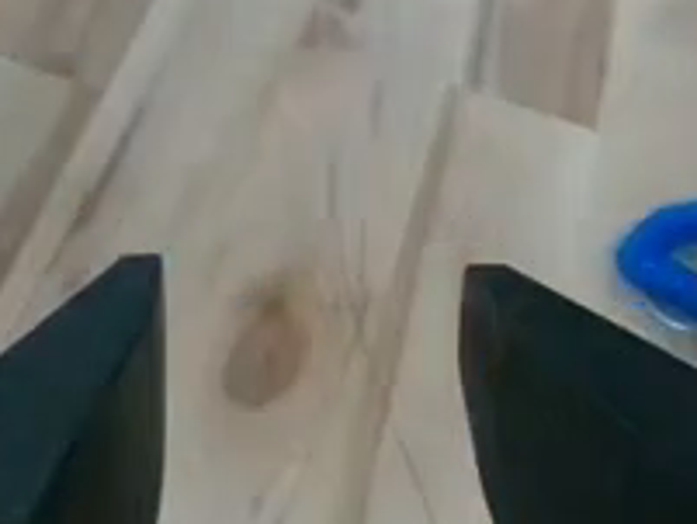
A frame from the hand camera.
> How far is the spot at (119,355) from the spot at (234,85)?
Options: 11.4 cm | 48.5 cm | 5.6 cm | 23.5 cm
23.5 cm
> Camera-to-spot at (234,85) range?
Options: 21.2 cm | 31.1 cm
31.1 cm
> Which of the spot at (178,50) and the spot at (497,362) is at the front, depth-wise?
Options: the spot at (178,50) | the spot at (497,362)
the spot at (497,362)
> Estimate the distance that separates the spot at (341,348) and the spot at (369,300). (in centimeters)
1.6 cm
> Estimate how far from the lens the spot at (369,300) is.
Options: 41.5 cm | 28.3 cm
28.3 cm
> Which is closer: the spot at (119,355), the spot at (341,348)?
Options: the spot at (341,348) | the spot at (119,355)
the spot at (119,355)
> how far between the spot at (192,376) and the spot at (497,362)
Options: 17.5 cm | 38.0 cm
17.5 cm
